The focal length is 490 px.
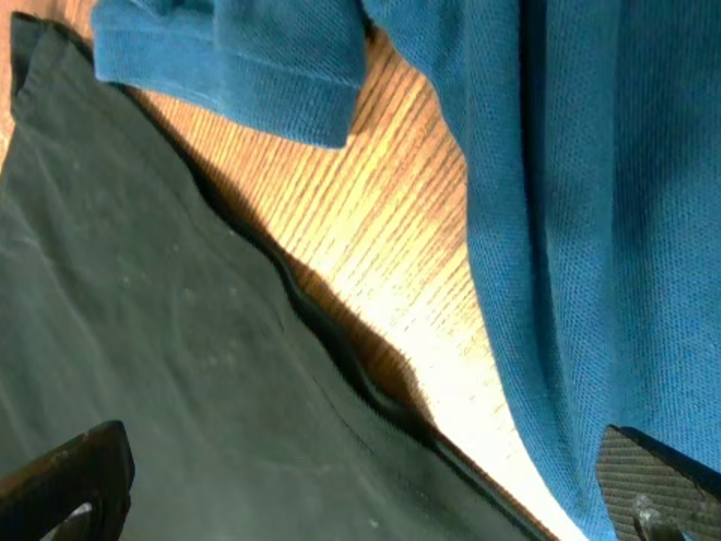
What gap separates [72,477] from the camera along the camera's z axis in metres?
0.08

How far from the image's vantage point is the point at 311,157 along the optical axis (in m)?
0.17

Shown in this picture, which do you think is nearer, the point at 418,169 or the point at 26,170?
the point at 418,169

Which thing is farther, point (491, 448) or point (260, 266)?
point (260, 266)

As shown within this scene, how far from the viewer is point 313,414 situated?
19.2 cm

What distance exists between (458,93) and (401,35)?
0.069 ft

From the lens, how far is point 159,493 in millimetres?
260

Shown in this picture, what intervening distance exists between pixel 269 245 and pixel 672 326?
13.2 centimetres

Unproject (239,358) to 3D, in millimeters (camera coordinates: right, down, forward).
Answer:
(-50, 37, 206)

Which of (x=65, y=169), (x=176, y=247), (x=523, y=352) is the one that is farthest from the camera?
(x=65, y=169)

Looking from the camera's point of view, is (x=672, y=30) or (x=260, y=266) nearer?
(x=672, y=30)

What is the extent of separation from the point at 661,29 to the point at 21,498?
147 millimetres

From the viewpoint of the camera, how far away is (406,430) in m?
0.17

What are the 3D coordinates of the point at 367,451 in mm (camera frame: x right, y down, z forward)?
(3, 67, 181)

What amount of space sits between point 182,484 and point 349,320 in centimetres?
14.4

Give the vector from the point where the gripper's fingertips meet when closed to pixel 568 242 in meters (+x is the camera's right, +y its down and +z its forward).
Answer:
(0.046, -0.041, 0.018)

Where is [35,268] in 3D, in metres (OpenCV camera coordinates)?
(-0.176, -0.001, 0.268)

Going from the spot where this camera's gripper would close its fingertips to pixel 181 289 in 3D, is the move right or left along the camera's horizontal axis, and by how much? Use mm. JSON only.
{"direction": "left", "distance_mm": 80}

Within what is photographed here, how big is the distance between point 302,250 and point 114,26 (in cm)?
10.6

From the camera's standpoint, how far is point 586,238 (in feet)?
0.36

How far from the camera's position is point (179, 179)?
19.7 centimetres

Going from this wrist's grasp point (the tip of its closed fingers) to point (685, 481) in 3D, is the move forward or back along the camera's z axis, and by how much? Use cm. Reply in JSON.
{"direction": "back", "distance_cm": 2.6}

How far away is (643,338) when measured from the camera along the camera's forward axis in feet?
0.41

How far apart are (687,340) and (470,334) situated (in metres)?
0.06

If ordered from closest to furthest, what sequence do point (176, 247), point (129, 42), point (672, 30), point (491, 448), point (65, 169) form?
point (672, 30) → point (491, 448) → point (129, 42) → point (176, 247) → point (65, 169)

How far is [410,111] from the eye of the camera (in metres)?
0.14

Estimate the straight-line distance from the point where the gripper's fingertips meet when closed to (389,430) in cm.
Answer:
7.9
